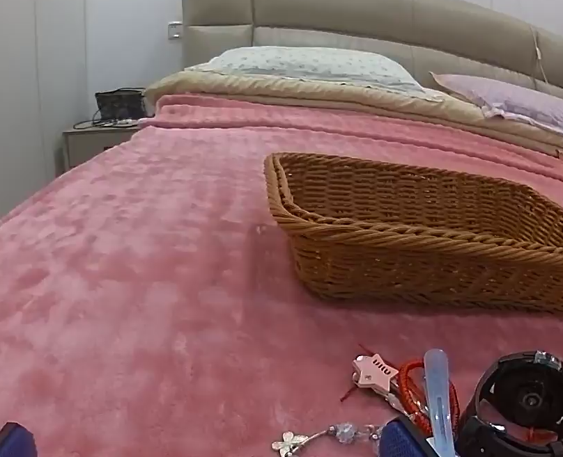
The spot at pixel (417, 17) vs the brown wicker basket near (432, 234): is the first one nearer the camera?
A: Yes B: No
B
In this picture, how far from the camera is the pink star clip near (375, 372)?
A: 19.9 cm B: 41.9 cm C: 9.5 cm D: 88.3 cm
A
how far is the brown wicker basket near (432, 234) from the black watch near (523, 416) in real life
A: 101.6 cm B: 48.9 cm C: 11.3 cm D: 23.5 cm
C
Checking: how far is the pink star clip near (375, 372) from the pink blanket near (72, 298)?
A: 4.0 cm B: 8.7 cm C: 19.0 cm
C
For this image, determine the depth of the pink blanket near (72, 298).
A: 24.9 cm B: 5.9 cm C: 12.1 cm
A
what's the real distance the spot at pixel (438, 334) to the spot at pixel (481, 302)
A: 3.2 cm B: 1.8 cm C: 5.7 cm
C
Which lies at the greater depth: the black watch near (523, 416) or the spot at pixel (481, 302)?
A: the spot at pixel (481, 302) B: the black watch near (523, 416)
A
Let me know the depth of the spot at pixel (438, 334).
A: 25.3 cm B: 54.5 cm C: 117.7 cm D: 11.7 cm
A
